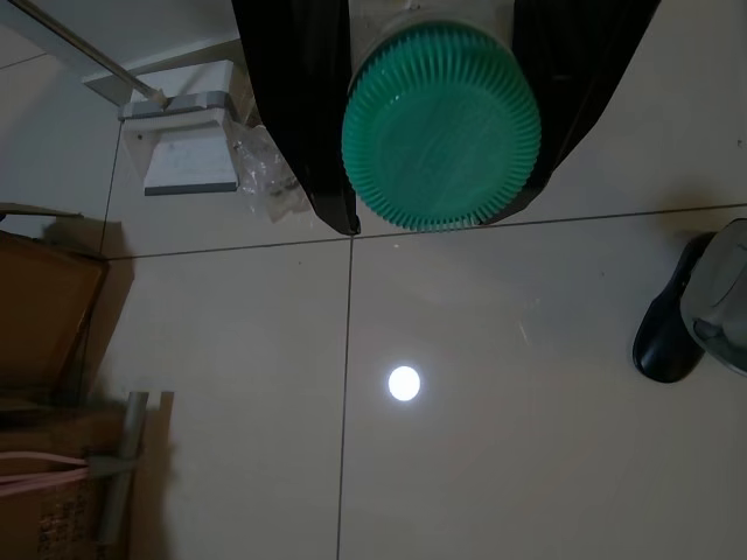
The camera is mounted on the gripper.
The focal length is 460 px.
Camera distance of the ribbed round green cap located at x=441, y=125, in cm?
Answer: 6.6
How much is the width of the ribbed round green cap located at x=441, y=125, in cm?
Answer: 2.9
